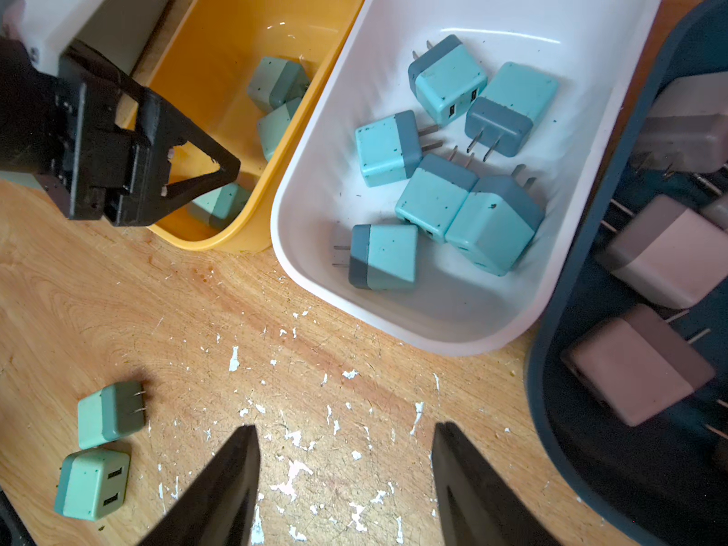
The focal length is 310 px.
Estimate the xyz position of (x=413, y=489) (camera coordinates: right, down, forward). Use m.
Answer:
(0.031, 0.130, 0.203)

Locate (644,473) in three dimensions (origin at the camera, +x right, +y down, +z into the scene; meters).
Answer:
(0.149, 0.100, 0.177)

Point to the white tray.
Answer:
(462, 321)

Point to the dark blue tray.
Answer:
(541, 378)

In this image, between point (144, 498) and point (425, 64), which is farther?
point (144, 498)

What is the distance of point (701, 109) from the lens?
0.169m

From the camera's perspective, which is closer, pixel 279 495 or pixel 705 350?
pixel 705 350

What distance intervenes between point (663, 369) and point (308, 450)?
0.697 feet

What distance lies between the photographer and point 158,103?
0.159m

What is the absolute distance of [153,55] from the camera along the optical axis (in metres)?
0.370

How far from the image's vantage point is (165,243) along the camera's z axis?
30.0cm

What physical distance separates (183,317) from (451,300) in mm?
237

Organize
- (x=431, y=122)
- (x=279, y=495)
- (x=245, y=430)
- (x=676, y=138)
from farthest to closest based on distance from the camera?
(x=431, y=122) → (x=279, y=495) → (x=676, y=138) → (x=245, y=430)

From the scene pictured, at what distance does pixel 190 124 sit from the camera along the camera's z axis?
179mm

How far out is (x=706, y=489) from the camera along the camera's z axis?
0.558ft

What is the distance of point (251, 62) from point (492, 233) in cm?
30.1

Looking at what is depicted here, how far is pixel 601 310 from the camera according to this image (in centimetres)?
19.5

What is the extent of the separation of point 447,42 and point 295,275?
0.642 feet

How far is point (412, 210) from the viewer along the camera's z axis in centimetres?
21.0

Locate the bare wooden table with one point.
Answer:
(106,307)
